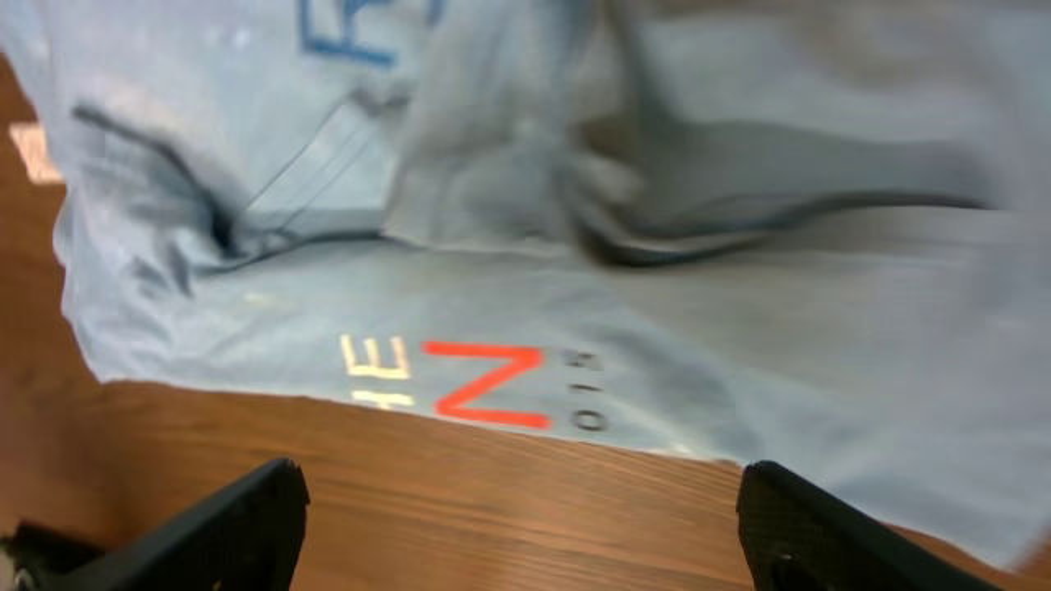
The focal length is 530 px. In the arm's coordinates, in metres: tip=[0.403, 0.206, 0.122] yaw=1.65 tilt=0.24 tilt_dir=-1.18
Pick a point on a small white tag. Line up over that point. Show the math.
Small white tag: at (27, 132)
Spot straight below the gripper: (597, 230)
Error right in the image ≈ -0.273 m
Error up in the image ≈ 0.023 m
Image right, in the arm's axes = (cos(yaw), sin(yaw)) = (cos(1.65), sin(1.65)) = (-0.079, 0.997)
Image up, in the arm's axes = (-sin(yaw), cos(yaw)) = (-0.997, -0.079)
Move = error right · image right + error up · image up = -0.273 · (-0.079, 0.997) + 0.023 · (-0.997, -0.079) = (-0.001, -0.274) m
New position = tip + move = (0.403, 0.206) + (-0.001, -0.274) = (0.402, -0.068) m
Distance to move = √((-0.001)² + (-0.274)²) = 0.274 m
Lined up already (within 0.02 m)? 0.274 ≥ 0.02, so no
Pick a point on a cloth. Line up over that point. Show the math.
Cloth: at (352, 179)
Spot straight below the gripper: (597, 230)
Error right in the image ≈ -0.102 m
Error up in the image ≈ 0.012 m
Image right, in the arm's axes = (cos(yaw), sin(yaw)) = (cos(1.65), sin(1.65)) = (-0.079, 0.997)
Image up, in the arm's axes = (-sin(yaw), cos(yaw)) = (-0.997, -0.079)
Move = error right · image right + error up · image up = -0.102 · (-0.079, 0.997) + 0.012 · (-0.997, -0.079) = (-0.004, -0.103) m
New position = tip + move = (0.403, 0.206) + (-0.004, -0.103) = (0.399, 0.103) m
Distance to move = √((-0.004)² + (-0.103)²) = 0.103 m
Lined up already (within 0.02 m)? 0.103 ≥ 0.02, so no
